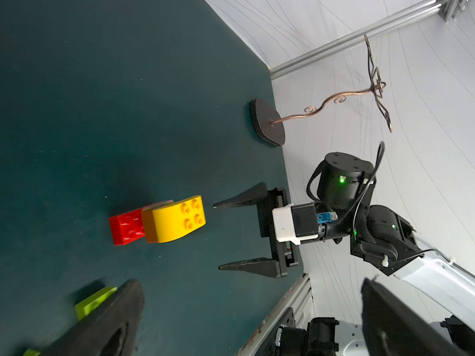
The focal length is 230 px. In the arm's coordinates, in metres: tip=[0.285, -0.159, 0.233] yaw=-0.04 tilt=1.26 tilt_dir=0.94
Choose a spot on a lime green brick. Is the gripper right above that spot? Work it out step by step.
Lime green brick: pixel (85, 304)
Where the gripper would land: (32, 289)
Offset right in the image: about 0.041 m
Offset up in the image: about -0.013 m
Image right, in the arm's axes = (cos(yaw), sin(yaw)) = (cos(-0.04), sin(-0.04)) = (0.999, -0.040)
Image up, in the arm's axes = (-sin(yaw), cos(yaw)) = (0.040, 0.999)
Move = offset right * image right + offset up * image up = 0.041 * (0.999, -0.040) + (-0.013) * (0.040, 0.999) = (0.040, -0.015) m
New position = tip + move = (0.285, -0.159) + (0.040, -0.015) = (0.325, -0.174) m
Length of the move = sqrt(0.040^2 + (-0.015)^2) = 0.043 m
Lined up (within 0.02 m)? 0.043 >= 0.02, so no
